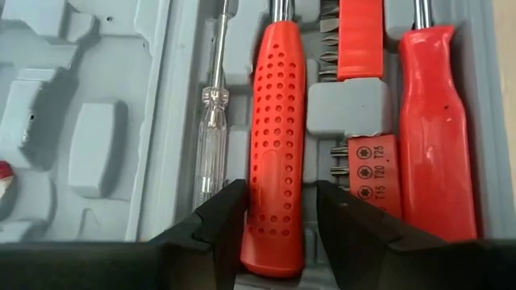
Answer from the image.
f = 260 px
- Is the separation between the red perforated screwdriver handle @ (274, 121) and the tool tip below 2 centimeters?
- nope
